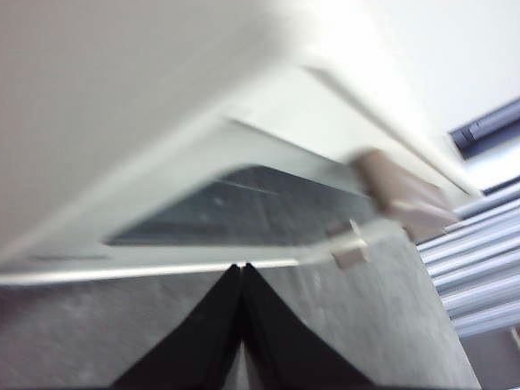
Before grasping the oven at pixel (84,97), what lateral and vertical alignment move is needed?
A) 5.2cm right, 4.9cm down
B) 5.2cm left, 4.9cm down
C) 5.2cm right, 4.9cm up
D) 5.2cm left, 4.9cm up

D) 5.2cm left, 4.9cm up

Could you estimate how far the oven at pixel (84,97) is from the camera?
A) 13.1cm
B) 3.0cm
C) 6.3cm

A) 13.1cm

